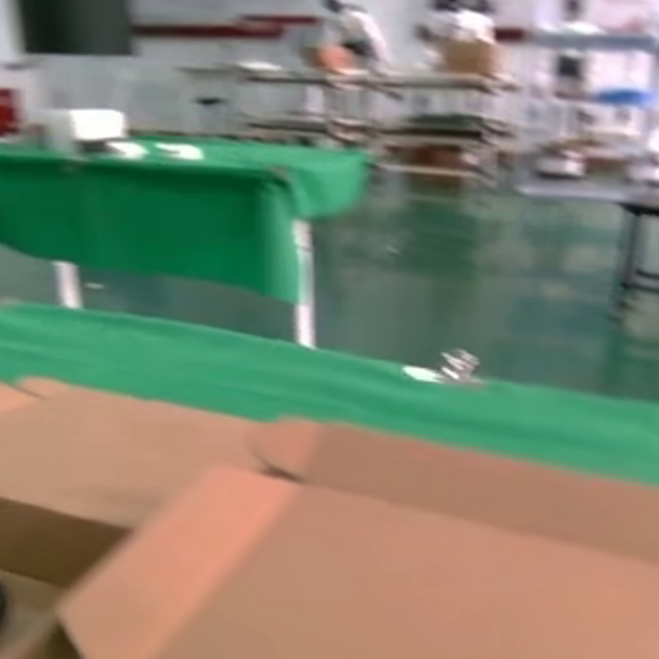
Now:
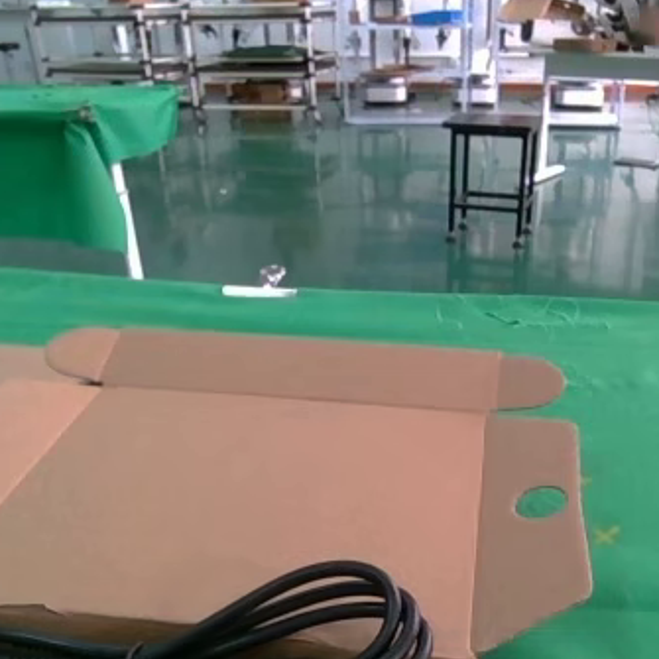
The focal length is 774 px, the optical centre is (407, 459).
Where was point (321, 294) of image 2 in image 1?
[510, 389]
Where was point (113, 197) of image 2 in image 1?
[295, 252]
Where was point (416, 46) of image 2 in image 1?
[591, 121]
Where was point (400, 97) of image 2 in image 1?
[572, 170]
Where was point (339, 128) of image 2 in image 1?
[509, 196]
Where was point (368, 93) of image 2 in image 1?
[540, 163]
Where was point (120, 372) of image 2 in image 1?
[322, 470]
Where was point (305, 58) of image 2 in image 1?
[483, 127]
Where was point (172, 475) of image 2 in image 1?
[371, 600]
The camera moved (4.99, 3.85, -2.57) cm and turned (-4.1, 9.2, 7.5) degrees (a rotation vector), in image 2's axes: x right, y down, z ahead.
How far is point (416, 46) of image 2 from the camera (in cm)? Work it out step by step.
Same point in image 1: (591, 121)
Lens distortion: small
Without the rotation = (591, 121) rotated by (4.1, -9.2, -7.5) degrees = (418, 47)
Shift in x = 418 - 416 = 2 px, too small to triangulate
Depth by eye ~ 507.9 cm
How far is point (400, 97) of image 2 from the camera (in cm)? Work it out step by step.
Same point in image 1: (572, 170)
Lens distortion: small
Without the rotation = (572, 170) rotated by (4.1, -9.2, -7.5) degrees = (406, 99)
Shift in x = 406 - 400 = 6 px, too small to triangulate
Depth by eye ~ 507.9 cm
